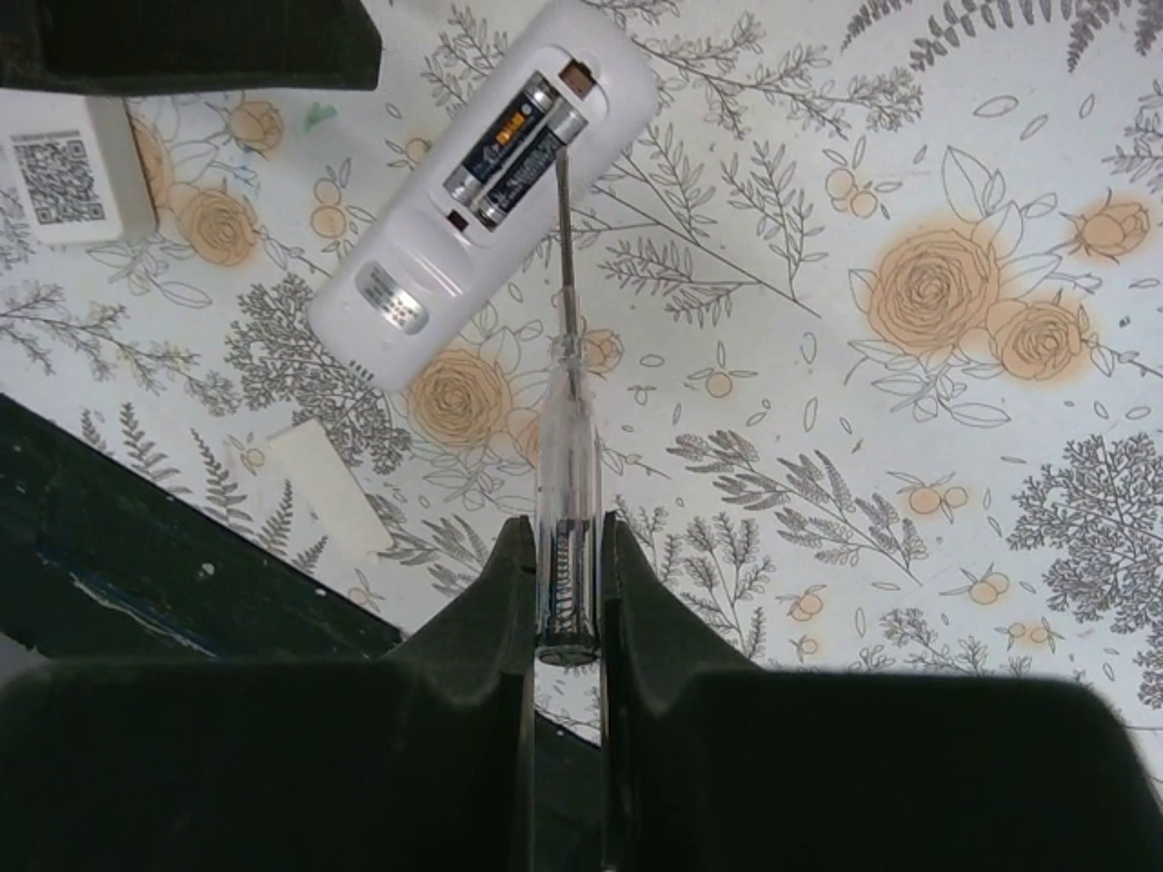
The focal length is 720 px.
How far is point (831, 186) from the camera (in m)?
0.230
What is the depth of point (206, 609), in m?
0.325
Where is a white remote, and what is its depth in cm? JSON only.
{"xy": [571, 86], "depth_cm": 21.0}
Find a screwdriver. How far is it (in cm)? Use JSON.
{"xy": [567, 467], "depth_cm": 14.2}
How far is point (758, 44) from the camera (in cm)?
21.9
